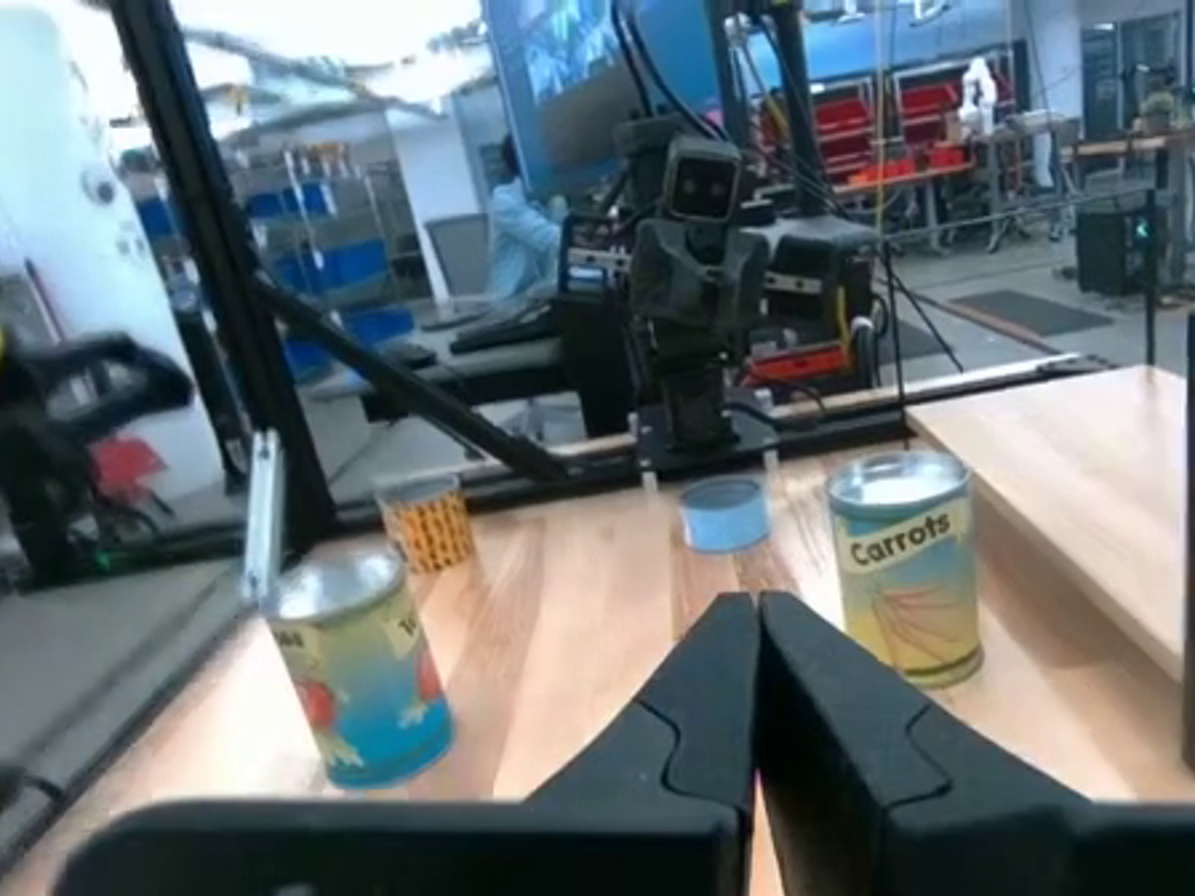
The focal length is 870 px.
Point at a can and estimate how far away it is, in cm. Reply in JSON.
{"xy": [897, 492], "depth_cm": 38.6}
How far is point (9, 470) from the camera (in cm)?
73.9
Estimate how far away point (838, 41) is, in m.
3.727
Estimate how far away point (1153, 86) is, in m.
3.884
